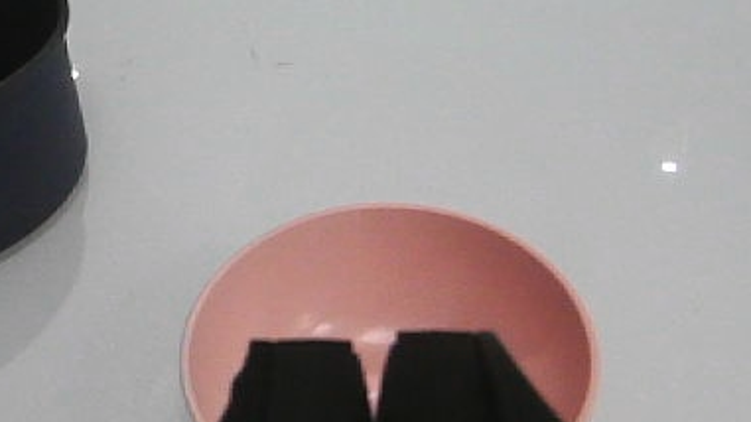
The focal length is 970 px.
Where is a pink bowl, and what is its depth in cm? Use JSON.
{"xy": [353, 273], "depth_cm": 37.2}
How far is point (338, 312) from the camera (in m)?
0.371
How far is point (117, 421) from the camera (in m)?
0.360
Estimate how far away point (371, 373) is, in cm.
35.7
